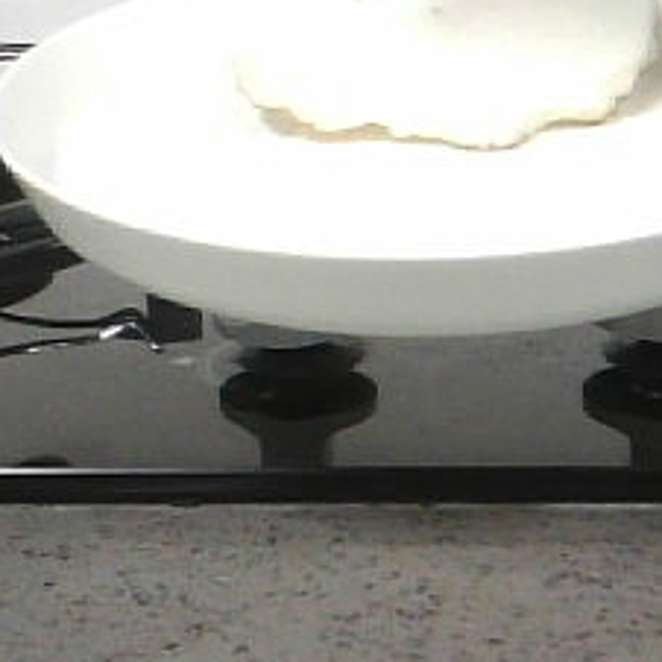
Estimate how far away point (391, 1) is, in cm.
33.7
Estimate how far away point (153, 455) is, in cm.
86.3
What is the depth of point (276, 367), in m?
0.361
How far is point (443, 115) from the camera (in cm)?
30.8
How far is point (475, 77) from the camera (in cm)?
31.7
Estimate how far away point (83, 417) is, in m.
0.856
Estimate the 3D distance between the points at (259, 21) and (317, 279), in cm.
12.4
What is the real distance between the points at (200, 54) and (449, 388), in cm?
49.1
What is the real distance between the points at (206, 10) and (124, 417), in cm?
51.4
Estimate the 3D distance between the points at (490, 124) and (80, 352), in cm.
58.2
